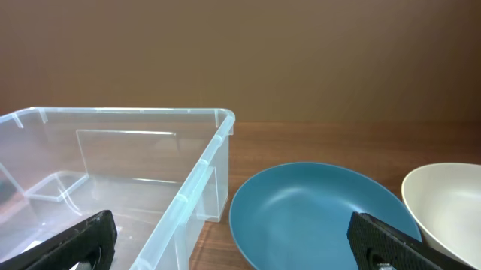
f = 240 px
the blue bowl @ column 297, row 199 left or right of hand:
Right
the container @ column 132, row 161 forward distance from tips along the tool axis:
29 cm
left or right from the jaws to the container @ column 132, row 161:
Left
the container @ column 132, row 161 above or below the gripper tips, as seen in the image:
Above
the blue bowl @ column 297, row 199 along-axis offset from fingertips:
22 cm
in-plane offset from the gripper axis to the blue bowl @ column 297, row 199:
Right by 9 cm, down by 17 cm
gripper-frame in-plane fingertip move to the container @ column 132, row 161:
Left by 18 cm, down by 15 cm
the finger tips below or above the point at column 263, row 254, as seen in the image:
Above
